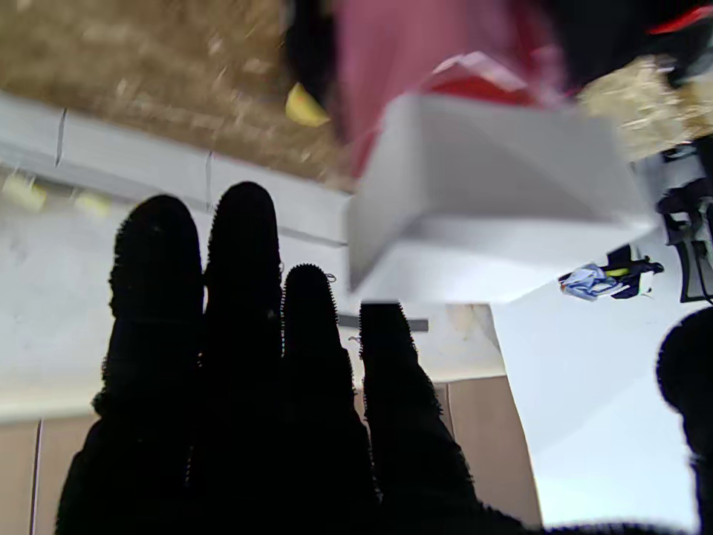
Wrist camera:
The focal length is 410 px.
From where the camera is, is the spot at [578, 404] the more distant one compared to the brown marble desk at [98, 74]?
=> yep
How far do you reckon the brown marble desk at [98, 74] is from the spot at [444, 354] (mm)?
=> About 907 mm, straight-line.
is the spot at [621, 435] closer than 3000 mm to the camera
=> yep
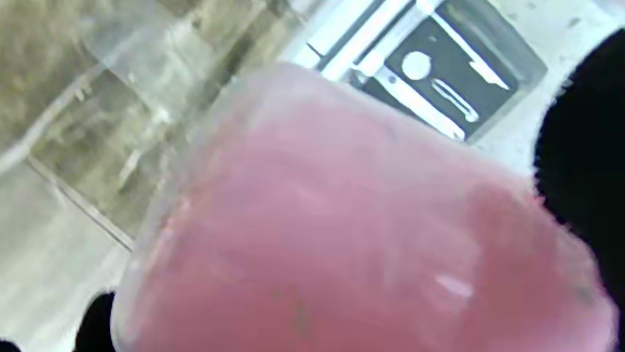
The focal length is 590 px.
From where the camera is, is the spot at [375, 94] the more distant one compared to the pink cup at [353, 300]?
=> yep
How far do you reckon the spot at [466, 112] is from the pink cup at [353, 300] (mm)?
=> About 444 mm, straight-line.
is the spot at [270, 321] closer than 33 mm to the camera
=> nope
